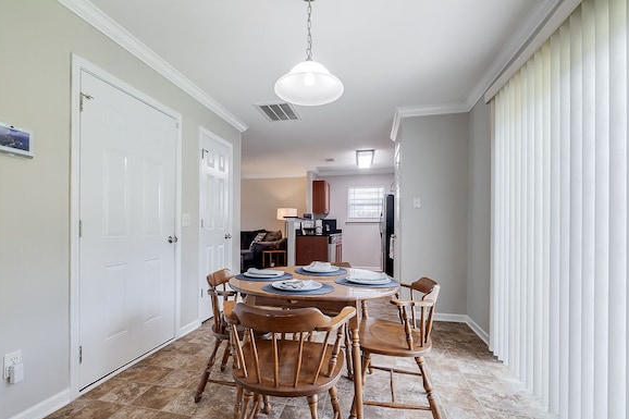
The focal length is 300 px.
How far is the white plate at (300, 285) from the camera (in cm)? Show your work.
Opposite edges: (271, 285), (322, 285)
Actual size ~ 26.9 cm
Size in pixels = 322 - 271 = 51 px
Distance from the camera = focal length * actual size / size in pixels = 300 * 26.9 / 51 = 158.2 cm
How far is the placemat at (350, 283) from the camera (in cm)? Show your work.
Opposite edges: (335, 282), (399, 284)
Actual size ~ 35.4 cm
Size in pixels = sqrt((399 - 335)**2 + (284 - 282)**2) = 64 px
Distance from the camera = focal length * actual size / size in pixels = 300 * 35.4 / 64 = 165.9 cm
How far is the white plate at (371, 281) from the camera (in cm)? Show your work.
Opposite edges: (346, 281), (391, 280)
Actual size ~ 25.4 cm
Size in pixels = sqrt((391 - 346)**2 + (281 - 280)**2) = 45 px
Distance from the camera = focal length * actual size / size in pixels = 300 * 25.4 / 45 = 169.3 cm
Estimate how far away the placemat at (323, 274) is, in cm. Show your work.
Opposite edges: (295, 271), (346, 272)
Actual size ~ 35.5 cm
Size in pixels = sqrt((346 - 295)**2 + (272 - 271)**2) = 51 px
Distance from the camera = focal length * actual size / size in pixels = 300 * 35.5 / 51 = 208.8 cm
